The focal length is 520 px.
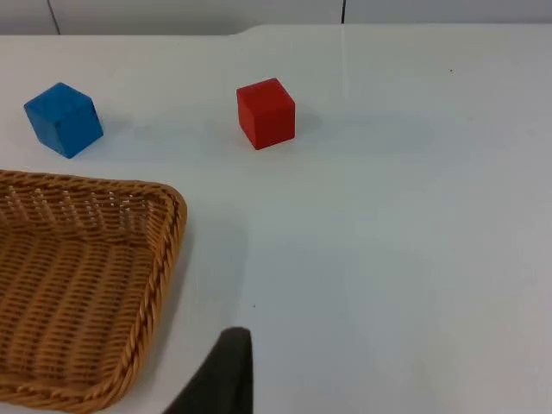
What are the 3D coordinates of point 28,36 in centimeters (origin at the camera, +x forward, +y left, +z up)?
(72.2, 33.6, 25.3)

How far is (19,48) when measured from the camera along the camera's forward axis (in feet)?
2.30

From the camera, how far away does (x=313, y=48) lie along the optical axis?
70.9 cm

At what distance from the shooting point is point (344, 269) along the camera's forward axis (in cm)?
47.3

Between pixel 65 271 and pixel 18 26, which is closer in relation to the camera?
pixel 65 271

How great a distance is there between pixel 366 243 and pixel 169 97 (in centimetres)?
30.9

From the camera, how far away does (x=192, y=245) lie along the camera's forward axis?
1.607ft

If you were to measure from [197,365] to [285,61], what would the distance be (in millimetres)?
430

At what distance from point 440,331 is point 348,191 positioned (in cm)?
16.9

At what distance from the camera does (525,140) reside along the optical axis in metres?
0.59

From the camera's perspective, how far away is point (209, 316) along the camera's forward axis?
44.1 centimetres

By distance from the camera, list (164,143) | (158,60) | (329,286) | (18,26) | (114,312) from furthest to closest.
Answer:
(18,26) → (158,60) → (164,143) → (329,286) → (114,312)

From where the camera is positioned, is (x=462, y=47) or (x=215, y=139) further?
(x=462, y=47)

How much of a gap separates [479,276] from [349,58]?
1.170ft

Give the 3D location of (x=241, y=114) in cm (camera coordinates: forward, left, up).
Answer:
(57.8, 3.7, 11.9)

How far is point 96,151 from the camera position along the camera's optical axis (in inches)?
22.56

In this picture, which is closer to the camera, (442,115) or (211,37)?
(442,115)

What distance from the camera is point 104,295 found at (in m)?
0.44

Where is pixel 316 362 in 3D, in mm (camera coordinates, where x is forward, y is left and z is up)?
(415, -32, -111)

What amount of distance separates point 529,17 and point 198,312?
649mm

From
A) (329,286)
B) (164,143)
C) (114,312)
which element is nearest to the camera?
(114,312)

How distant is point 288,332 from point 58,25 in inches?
22.95

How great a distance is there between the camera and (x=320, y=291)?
0.46m
